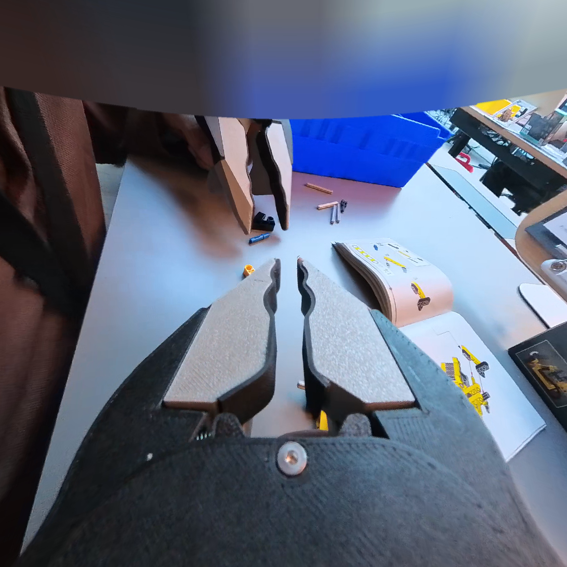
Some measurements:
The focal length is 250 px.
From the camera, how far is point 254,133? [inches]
10.2 in
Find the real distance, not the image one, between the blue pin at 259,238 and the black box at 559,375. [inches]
12.0 in
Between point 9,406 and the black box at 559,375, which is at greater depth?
the black box at 559,375
